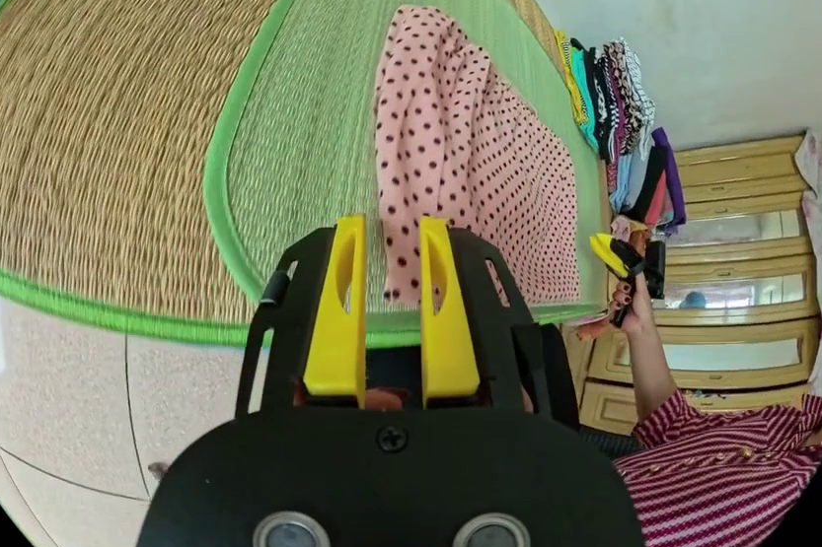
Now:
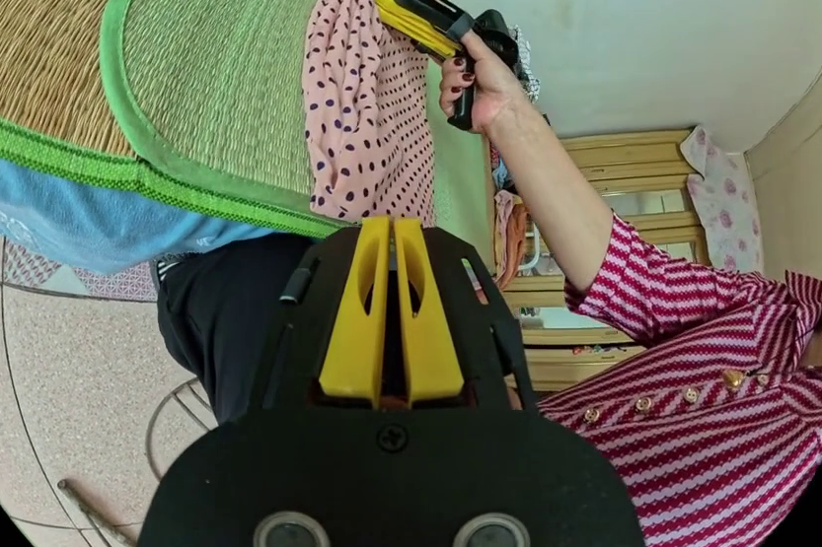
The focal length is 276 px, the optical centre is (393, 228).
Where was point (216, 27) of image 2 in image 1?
[321, 154]
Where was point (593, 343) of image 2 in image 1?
[696, 386]
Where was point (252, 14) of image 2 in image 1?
[353, 126]
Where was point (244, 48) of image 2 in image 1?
[351, 170]
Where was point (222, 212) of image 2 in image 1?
hidden
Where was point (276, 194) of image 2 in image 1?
[391, 306]
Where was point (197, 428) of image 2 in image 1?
hidden
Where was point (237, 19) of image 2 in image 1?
[339, 138]
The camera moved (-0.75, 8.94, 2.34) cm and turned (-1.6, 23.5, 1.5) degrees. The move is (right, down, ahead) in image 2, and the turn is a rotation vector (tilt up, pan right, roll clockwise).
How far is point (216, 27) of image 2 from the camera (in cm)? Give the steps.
Same point in image 1: (321, 154)
Lens distortion: too large to triangulate
Depth by eye ≈ 14.9 cm
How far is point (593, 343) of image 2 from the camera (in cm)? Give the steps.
Same point in image 1: (696, 386)
Lens distortion: too large to triangulate
Depth by eye ≈ 146.2 cm
